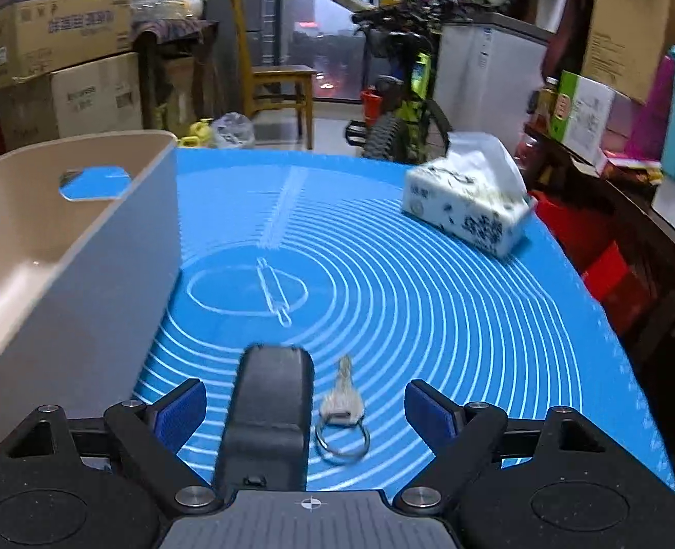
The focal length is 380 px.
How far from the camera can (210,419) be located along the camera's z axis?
20.3cm

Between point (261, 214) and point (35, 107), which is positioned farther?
point (35, 107)

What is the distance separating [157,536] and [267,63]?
322.1 centimetres

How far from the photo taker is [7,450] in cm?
5.4

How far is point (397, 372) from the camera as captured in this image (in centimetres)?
24.6

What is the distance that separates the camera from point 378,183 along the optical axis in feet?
1.646

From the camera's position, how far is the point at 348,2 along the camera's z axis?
3.617ft

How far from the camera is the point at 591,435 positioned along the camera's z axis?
0.232 feet

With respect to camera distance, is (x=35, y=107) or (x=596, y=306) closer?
(x=596, y=306)

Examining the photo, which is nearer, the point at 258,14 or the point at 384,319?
the point at 384,319

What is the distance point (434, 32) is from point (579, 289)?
1742 mm

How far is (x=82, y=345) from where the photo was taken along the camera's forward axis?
136mm

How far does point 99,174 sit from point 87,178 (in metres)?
0.021

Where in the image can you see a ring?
(366, 445)

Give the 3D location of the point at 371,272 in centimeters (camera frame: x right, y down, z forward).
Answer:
(2.9, -0.1, 33.7)

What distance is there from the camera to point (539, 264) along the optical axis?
380 mm

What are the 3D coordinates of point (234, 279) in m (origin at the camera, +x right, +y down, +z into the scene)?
(-0.086, 0.003, 0.313)

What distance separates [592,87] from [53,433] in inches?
44.18
